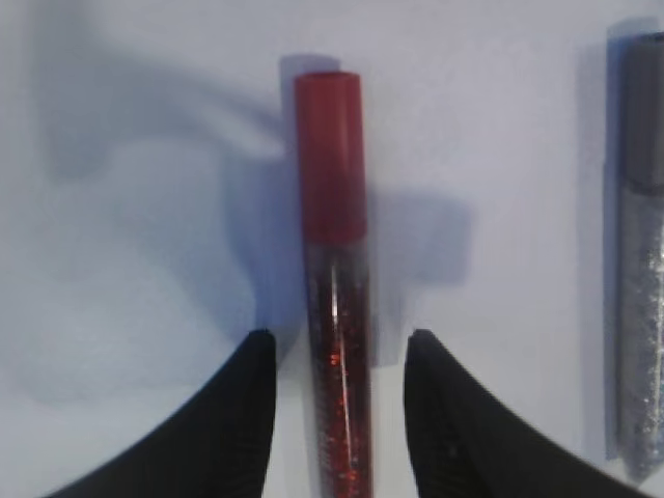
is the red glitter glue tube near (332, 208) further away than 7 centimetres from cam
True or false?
true
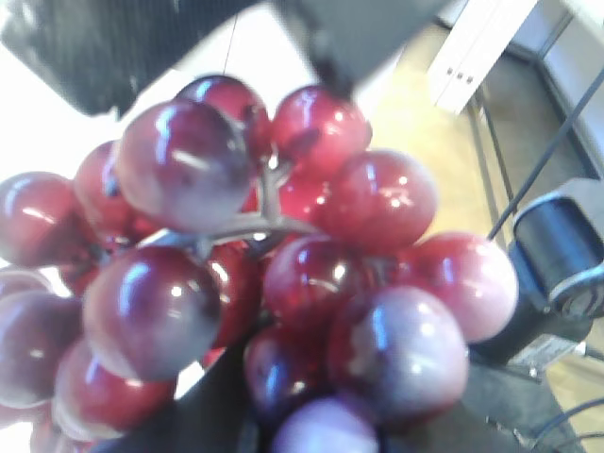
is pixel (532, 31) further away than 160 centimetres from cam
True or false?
true
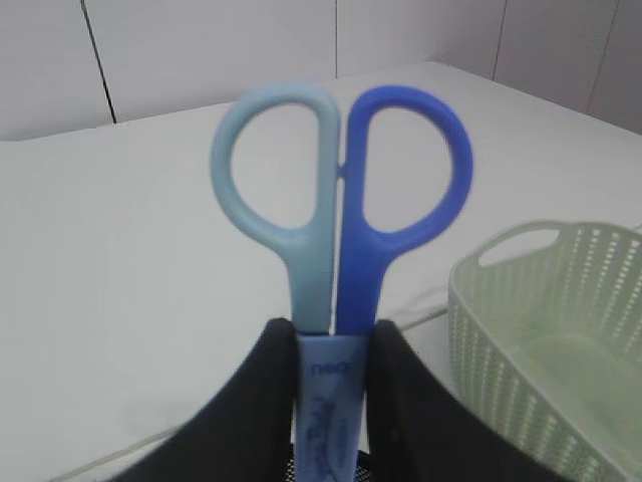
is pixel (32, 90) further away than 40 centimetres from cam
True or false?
true
